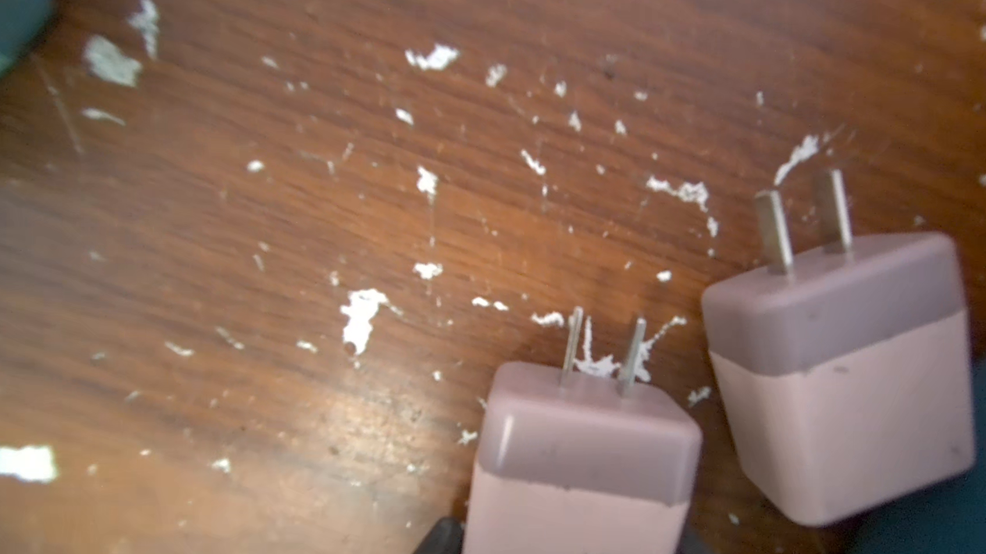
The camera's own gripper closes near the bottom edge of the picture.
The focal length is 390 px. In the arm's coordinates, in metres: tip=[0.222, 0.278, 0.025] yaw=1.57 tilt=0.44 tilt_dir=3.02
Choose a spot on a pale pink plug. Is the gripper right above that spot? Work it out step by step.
Pale pink plug: pixel (579, 510)
Where the gripper would land: (547, 540)
Offset right in the image ≈ 0.005 m
Offset up in the image ≈ 0.016 m
Image right, in the arm's axes = (cos(yaw), sin(yaw)) = (cos(1.57), sin(1.57)) = (0.001, 1.000)
Image up, in the arm's axes = (-sin(yaw), cos(yaw)) = (-1.000, 0.001)
Move = offset right × image right + offset up × image up = 0.005 × (0.001, 1.000) + 0.016 × (-1.000, 0.001) = (-0.016, 0.005) m
Goal = tip + move = (0.222, 0.278) + (-0.016, 0.005) = (0.206, 0.283) m
Length of the move = √((-0.016)² + 0.005²) = 0.017 m
Lined up (within 0.02 m)? 0.017 < 0.02, so yes
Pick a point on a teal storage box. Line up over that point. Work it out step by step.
Teal storage box: pixel (965, 510)
Where the gripper would land: (547, 540)
Offset right in the image ≈ 0.081 m
Offset up in the image ≈ 0.016 m
Image right, in the arm's axes = (cos(yaw), sin(yaw)) = (cos(1.57), sin(1.57)) = (0.001, 1.000)
Image up, in the arm's axes = (-sin(yaw), cos(yaw)) = (-1.000, 0.001)
Move = offset right × image right + offset up × image up = 0.081 × (0.001, 1.000) + 0.016 × (-1.000, 0.001) = (-0.016, 0.081) m
Goal = tip + move = (0.222, 0.278) + (-0.016, 0.081) = (0.206, 0.359) m
Length of the move = √((-0.016)² + 0.081²) = 0.083 m
Lined up to begin with (within 0.02 m)? 0.083 ≥ 0.02, so no
